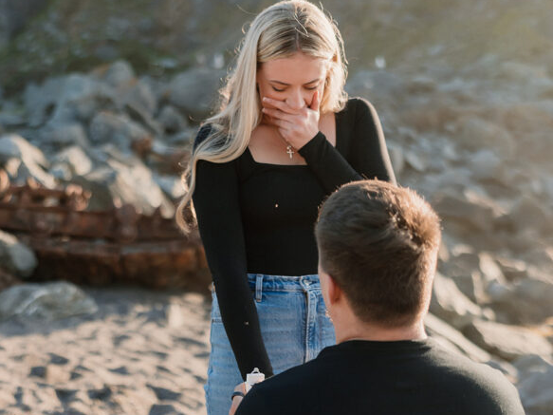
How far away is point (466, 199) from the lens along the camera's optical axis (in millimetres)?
13400

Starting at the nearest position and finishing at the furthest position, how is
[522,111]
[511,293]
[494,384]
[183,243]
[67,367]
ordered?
[494,384] → [67,367] → [183,243] → [511,293] → [522,111]

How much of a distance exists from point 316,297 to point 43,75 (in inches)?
1042

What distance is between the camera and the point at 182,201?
99.0 inches

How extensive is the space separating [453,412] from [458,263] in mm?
8828

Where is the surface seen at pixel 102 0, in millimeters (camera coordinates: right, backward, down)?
(-7012, -31219, -8351)

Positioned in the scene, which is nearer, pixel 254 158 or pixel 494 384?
pixel 494 384

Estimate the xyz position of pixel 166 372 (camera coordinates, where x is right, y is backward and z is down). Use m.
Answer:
(-0.79, -5.54, 1.18)

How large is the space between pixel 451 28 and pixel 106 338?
22.4 meters

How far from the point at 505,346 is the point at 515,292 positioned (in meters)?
2.42

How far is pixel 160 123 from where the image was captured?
16.0m

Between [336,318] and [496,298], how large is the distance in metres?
8.36

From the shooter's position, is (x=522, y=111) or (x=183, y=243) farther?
(x=522, y=111)

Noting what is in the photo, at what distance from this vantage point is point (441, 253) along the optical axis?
10724mm

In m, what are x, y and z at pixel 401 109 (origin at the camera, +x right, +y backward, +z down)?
(3.06, -19.54, -2.40)

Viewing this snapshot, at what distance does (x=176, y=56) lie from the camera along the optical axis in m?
28.8

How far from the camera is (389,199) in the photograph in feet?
5.49

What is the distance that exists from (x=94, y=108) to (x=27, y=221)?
27.7ft

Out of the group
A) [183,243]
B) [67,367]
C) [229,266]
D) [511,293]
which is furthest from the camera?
[511,293]

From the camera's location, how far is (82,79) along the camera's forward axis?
20.2 meters

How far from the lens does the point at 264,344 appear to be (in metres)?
2.28

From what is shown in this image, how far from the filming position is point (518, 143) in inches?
764

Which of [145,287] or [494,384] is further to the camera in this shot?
[145,287]
